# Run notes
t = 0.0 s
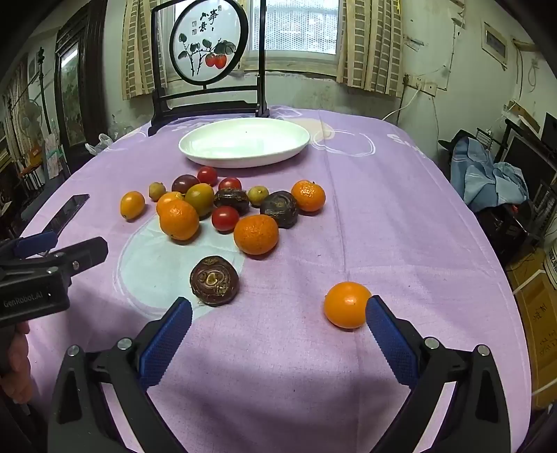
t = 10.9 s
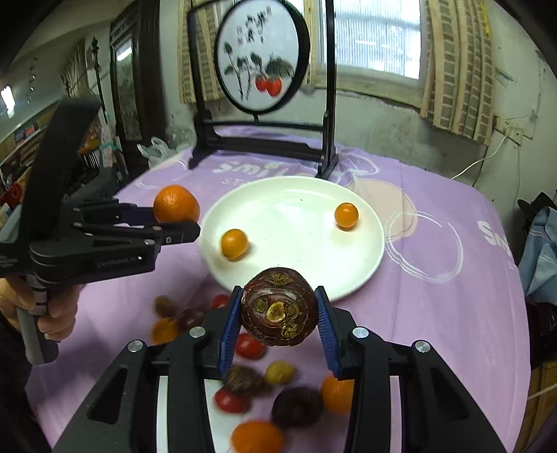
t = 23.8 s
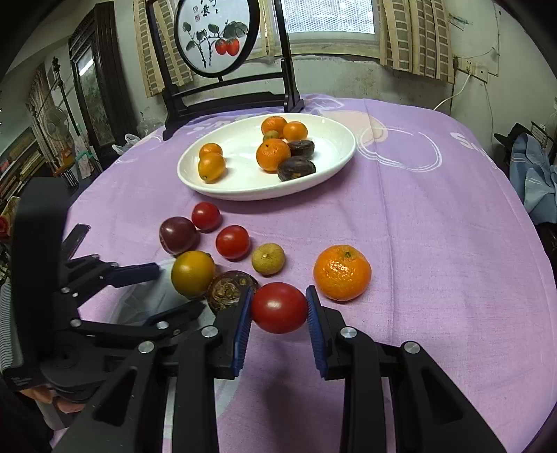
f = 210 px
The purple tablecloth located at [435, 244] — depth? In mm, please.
165 millimetres

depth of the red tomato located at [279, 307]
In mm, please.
102 millimetres

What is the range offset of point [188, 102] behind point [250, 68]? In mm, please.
228 millimetres

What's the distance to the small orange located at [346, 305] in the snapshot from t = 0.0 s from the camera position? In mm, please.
148 millimetres

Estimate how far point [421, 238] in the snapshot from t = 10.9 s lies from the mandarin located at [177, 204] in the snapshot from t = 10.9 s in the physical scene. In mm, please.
333 millimetres

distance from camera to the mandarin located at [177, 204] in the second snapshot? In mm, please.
165 millimetres

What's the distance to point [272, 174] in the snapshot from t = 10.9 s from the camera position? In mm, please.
437 millimetres

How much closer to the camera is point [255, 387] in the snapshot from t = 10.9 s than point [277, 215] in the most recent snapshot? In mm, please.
74 millimetres

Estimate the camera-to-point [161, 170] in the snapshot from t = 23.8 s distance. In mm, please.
339 millimetres

